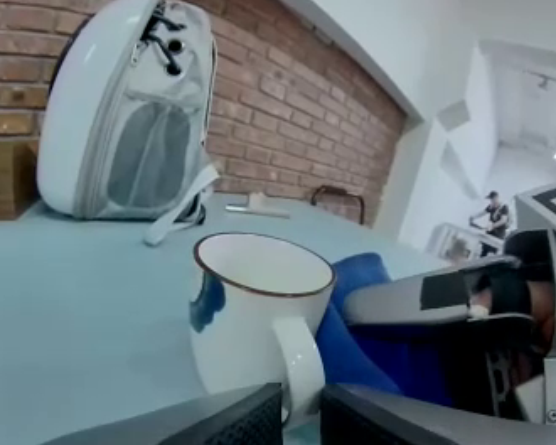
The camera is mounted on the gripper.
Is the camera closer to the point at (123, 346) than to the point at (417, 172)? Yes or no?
yes
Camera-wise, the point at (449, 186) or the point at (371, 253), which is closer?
point at (371, 253)
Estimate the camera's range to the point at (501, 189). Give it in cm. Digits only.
415
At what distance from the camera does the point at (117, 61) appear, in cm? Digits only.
31
